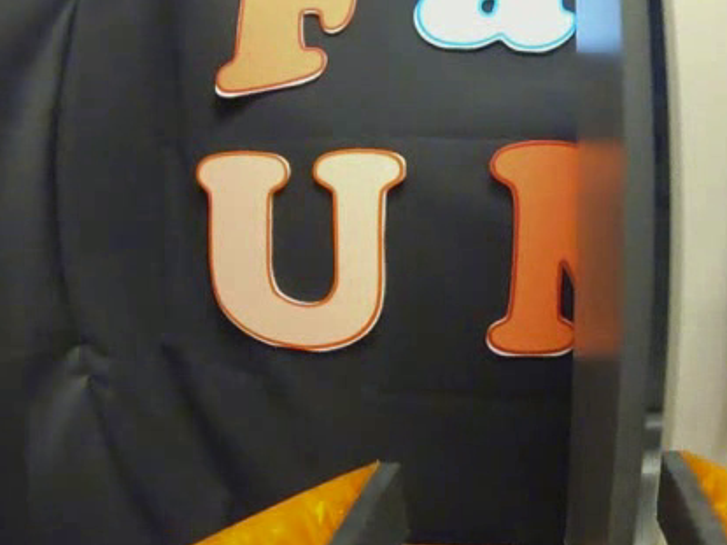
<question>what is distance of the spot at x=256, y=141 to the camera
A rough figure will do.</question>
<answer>~79 cm</answer>
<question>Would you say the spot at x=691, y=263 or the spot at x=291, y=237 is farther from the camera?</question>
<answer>the spot at x=291, y=237</answer>
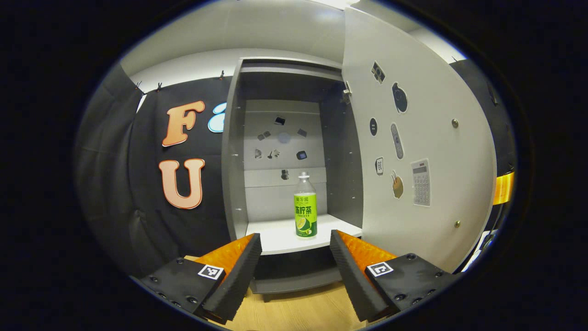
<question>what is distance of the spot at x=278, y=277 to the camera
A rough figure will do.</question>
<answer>~37 cm</answer>
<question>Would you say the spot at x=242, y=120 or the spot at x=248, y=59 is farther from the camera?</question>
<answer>the spot at x=242, y=120</answer>
